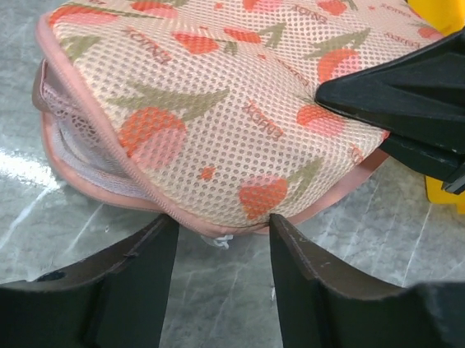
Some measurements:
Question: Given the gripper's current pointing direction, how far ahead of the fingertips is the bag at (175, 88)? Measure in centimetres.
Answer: around 3.2 centimetres

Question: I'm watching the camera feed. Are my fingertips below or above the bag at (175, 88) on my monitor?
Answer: below

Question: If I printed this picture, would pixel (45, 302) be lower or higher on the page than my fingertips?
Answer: lower

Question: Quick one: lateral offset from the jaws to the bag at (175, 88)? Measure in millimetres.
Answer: 19 millimetres left

